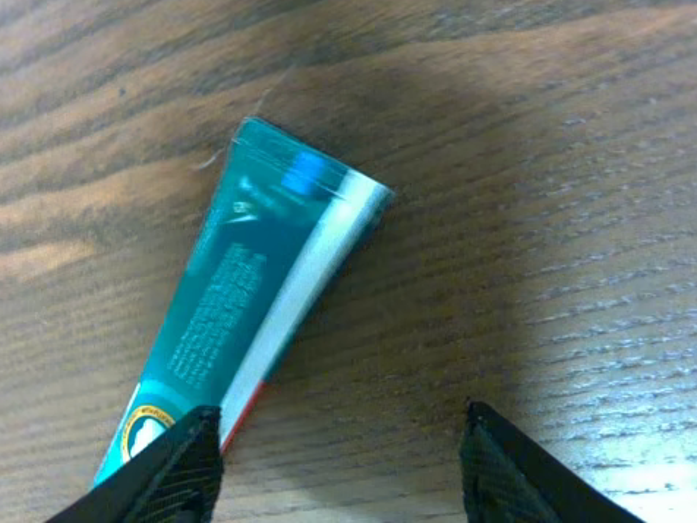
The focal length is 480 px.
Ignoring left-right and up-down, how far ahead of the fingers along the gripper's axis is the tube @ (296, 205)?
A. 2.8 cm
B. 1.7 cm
B
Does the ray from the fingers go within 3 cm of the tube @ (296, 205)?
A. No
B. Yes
A
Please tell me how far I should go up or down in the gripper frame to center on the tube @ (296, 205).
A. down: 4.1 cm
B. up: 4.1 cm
B
